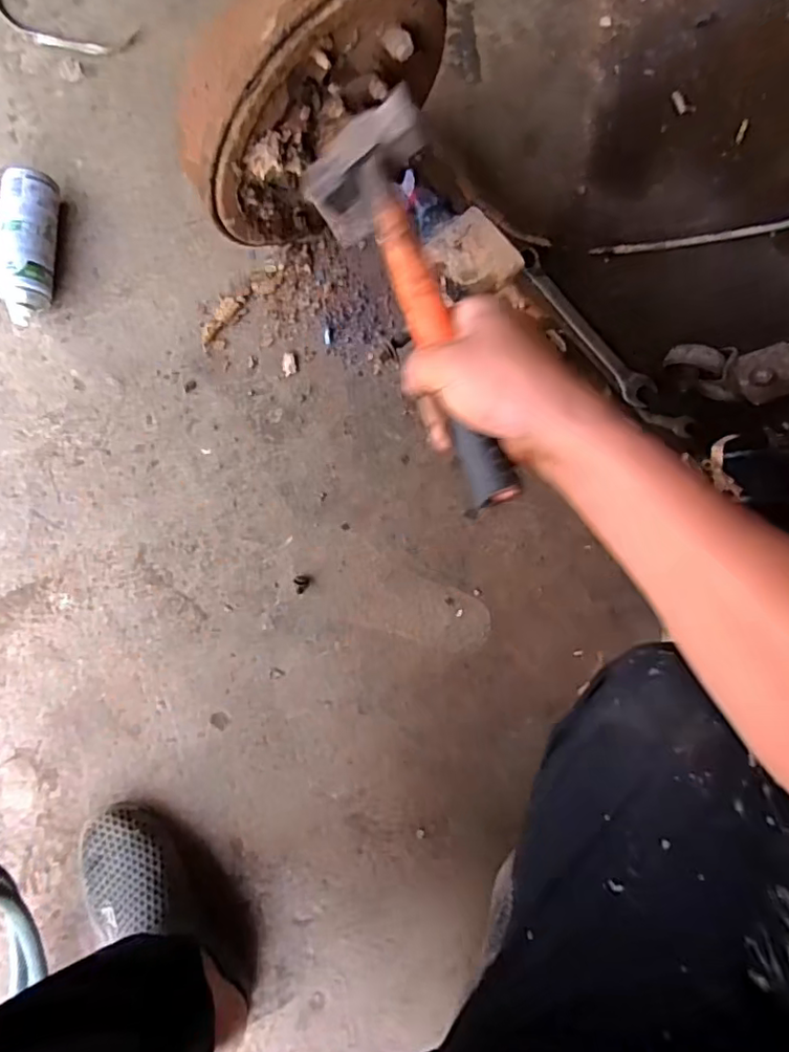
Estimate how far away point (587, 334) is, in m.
0.78
